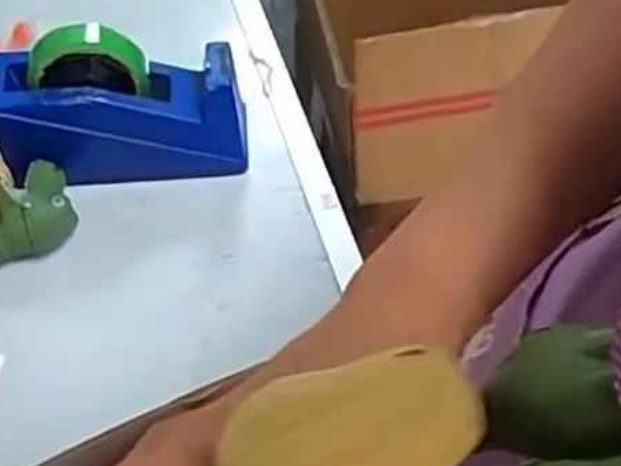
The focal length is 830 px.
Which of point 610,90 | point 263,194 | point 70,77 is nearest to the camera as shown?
point 610,90

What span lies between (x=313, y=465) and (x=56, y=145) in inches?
20.88

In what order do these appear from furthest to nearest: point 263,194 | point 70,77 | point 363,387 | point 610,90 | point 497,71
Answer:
1. point 497,71
2. point 263,194
3. point 70,77
4. point 610,90
5. point 363,387

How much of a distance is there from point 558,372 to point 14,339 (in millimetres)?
454

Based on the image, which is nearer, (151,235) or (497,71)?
(151,235)

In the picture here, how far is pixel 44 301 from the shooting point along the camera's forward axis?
63.4 centimetres

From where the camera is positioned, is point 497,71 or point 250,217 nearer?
point 250,217

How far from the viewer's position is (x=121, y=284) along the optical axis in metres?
0.647

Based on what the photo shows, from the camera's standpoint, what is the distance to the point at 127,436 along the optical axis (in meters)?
0.318

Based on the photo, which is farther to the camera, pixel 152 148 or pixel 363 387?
pixel 152 148

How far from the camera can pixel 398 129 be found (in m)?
0.845

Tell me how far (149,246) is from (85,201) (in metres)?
0.073

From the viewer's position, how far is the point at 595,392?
29.7 centimetres

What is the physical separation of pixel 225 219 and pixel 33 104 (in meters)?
0.178

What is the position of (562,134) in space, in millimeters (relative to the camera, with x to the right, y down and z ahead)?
(100, -39, 349)

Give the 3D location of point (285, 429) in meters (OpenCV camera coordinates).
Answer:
(-0.007, 0.050, 0.209)

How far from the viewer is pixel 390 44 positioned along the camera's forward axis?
811mm

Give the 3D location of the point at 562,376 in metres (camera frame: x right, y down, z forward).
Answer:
(0.089, 0.051, 0.301)

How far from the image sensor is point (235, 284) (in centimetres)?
66.5

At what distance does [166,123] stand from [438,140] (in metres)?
0.300

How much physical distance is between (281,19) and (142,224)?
4.472 feet

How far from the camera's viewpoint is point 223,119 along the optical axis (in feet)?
2.225

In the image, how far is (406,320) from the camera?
0.324 metres
